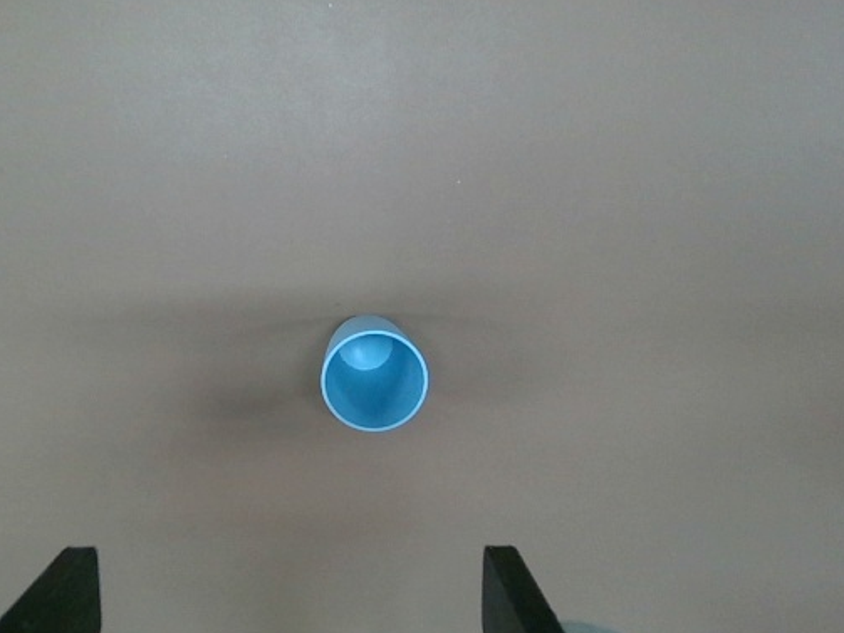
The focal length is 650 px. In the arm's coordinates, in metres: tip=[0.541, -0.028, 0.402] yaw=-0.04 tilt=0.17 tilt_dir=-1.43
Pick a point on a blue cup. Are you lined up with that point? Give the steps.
Blue cup: at (375, 375)
Spot straight below the gripper: (307, 268)
Error right in the picture ≈ 0.057 m
Error up in the picture ≈ -0.094 m
Picture right, in the arm's axes = (cos(yaw), sin(yaw)) = (cos(-0.04), sin(-0.04)) = (0.999, -0.040)
Picture up, in the arm's axes = (-sin(yaw), cos(yaw)) = (0.040, 0.999)
Move = error right × picture right + error up × picture up = 0.057 × (0.999, -0.040) + (-0.094) × (0.040, 0.999) = (0.053, -0.096) m
Goal = tip + move = (0.541, -0.028) + (0.053, -0.096) = (0.594, -0.124) m
Distance to move = √(0.053² + (-0.096)²) = 0.110 m
Lined up (within 0.02 m)? 0.110 ≥ 0.02, so no
